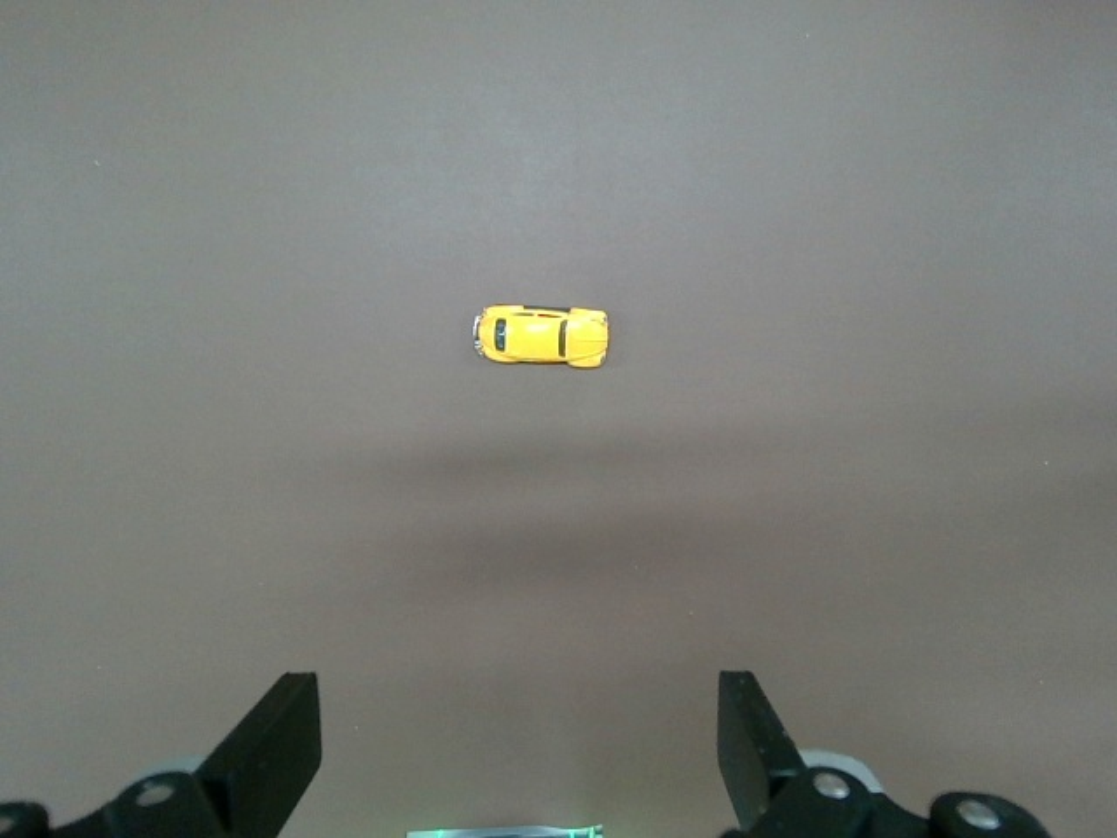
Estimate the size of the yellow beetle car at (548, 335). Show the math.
Real size: about 10.9 cm
Edge pixels: (473, 332), (607, 339)
Size in pixels = sqrt((607 - 473)^2 + (339 - 332)^2) = 134 px
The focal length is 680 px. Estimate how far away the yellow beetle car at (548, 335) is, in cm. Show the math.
Distance from the camera = focal length * real size / size in pixels = 680 * 10.9 / 134 = 55.3 cm
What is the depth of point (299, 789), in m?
0.138
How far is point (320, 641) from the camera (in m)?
0.622
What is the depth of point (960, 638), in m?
0.640
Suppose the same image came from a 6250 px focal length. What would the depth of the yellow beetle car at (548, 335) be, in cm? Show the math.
Distance from the camera = focal length * real size / size in pixels = 6250 * 10.9 / 134 = 508.4 cm
